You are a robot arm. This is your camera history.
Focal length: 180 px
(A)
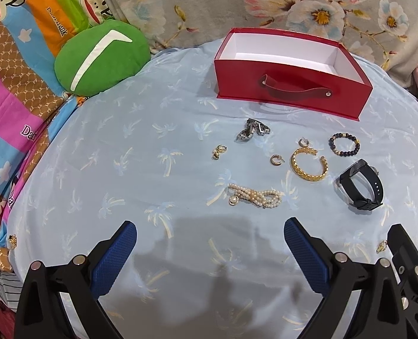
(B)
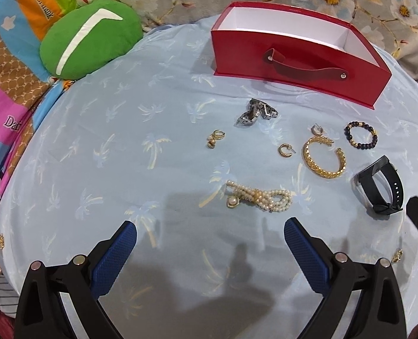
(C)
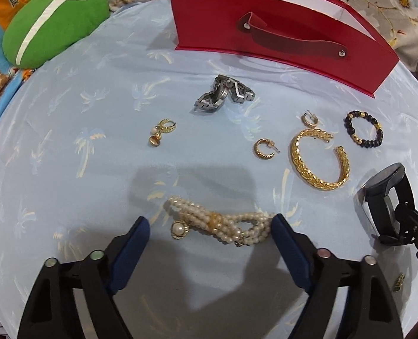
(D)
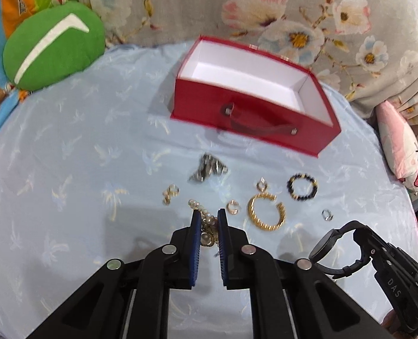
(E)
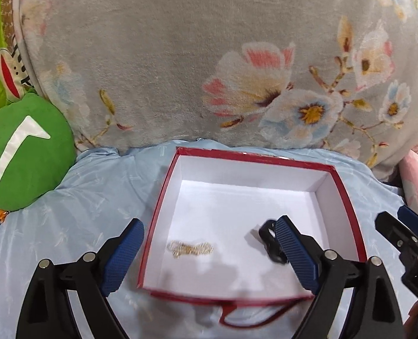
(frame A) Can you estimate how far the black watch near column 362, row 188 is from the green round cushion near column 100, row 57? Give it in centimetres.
Approximately 76.4 cm

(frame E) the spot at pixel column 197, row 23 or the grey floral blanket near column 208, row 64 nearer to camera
The spot at pixel column 197, row 23

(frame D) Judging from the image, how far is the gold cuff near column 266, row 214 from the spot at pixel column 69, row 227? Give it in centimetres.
Approximately 27.9 cm

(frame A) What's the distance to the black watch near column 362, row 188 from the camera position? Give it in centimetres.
Approximately 20.5 cm

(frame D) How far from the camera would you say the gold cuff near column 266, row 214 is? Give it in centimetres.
Approximately 25.4 cm

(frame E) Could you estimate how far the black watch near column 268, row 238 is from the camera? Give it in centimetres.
Approximately 27.1 cm

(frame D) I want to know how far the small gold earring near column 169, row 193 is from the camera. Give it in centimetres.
Approximately 24.2 cm

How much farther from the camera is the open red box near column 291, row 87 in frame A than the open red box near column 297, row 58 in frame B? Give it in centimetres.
7.2 cm

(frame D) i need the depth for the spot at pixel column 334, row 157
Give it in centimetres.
Approximately 37.6 cm

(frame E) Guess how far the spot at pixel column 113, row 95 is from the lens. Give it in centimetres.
Approximately 33.6 cm

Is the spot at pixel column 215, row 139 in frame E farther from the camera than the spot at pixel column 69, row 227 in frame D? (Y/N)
Y

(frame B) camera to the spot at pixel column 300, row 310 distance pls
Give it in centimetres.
Approximately 11.6 cm

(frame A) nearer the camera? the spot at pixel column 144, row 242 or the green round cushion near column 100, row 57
The spot at pixel column 144, row 242

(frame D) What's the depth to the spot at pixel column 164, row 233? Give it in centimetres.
Approximately 21.0 cm

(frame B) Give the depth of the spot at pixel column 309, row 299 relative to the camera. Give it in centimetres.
Approximately 12.0 cm

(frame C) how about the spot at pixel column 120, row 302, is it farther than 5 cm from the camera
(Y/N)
Y

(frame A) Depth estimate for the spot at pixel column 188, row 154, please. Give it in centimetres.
Approximately 28.5 cm

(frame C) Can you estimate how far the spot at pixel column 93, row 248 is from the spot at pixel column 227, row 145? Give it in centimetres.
Approximately 13.5 cm

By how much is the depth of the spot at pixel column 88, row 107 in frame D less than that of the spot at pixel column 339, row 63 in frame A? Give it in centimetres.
4.6 cm

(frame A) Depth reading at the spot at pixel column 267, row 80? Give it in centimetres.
Approximately 28.3 cm

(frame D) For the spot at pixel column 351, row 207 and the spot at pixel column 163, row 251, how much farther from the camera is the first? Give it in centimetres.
Approximately 22.3 cm

